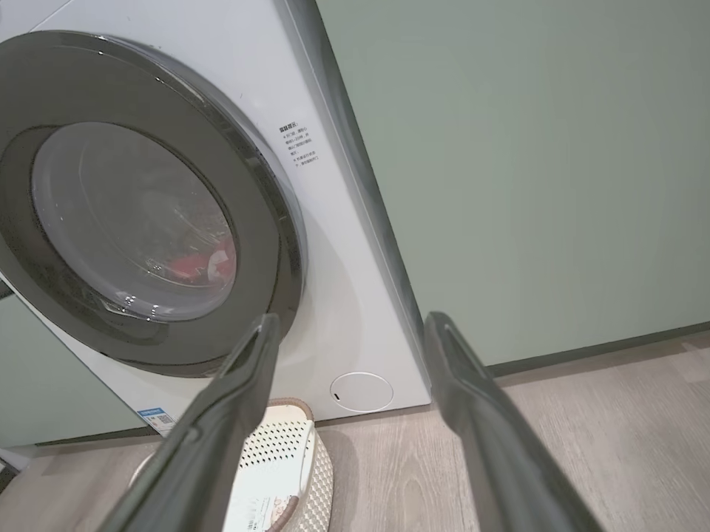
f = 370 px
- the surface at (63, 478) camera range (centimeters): 90.4
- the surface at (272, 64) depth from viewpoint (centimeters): 40.2
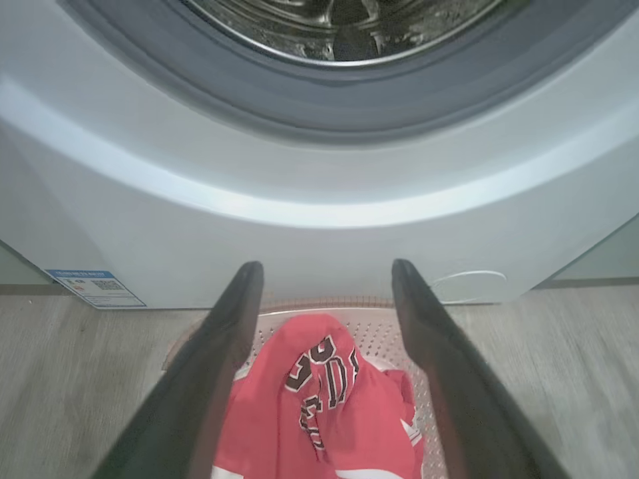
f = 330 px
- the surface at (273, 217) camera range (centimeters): 30.1
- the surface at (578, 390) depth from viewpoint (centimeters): 45.5
